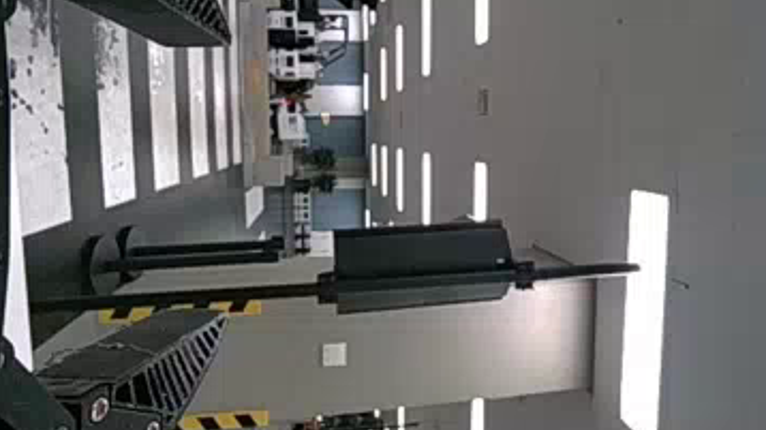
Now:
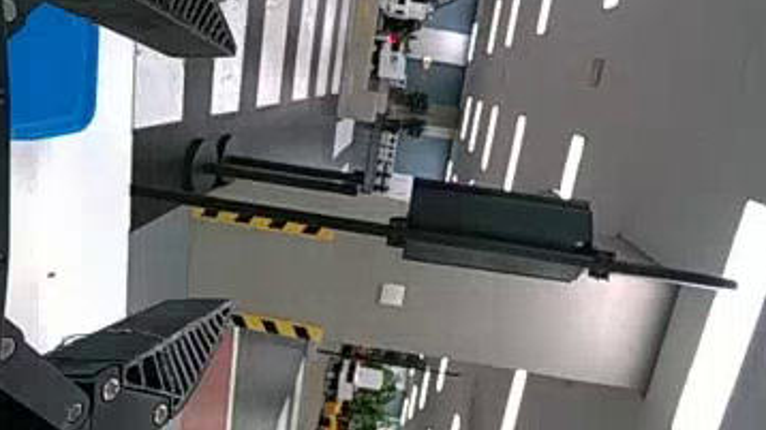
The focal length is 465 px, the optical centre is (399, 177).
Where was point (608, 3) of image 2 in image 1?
[479, 39]
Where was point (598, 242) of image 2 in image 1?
[516, 255]
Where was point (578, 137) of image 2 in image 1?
[480, 164]
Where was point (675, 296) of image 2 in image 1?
[594, 290]
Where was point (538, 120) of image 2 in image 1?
[442, 155]
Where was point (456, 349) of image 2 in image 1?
[410, 396]
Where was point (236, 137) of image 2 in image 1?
[138, 227]
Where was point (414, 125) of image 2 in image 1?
[324, 181]
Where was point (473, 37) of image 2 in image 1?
[366, 87]
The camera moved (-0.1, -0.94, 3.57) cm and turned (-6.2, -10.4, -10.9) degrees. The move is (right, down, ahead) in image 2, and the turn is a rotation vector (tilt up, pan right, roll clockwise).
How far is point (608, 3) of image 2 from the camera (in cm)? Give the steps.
Same point in image 1: (479, 39)
Lens distortion: small
Corrected for the turn = (479, 39) rotated by (6.2, 10.4, 10.9) degrees = (607, 1)
Parallax in y = 1 - 3 = -2 px, too small to triangulate
Depth by eye ≈ 393.3 cm
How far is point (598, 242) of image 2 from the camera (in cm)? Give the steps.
Same point in image 1: (516, 255)
Lens distortion: small
Corrected for the turn = (516, 255) rotated by (6.2, 10.4, 10.9) degrees = (595, 237)
Parallax in y = 237 - 242 = -5 px, too small to triangulate
Depth by eye ≈ 299.7 cm
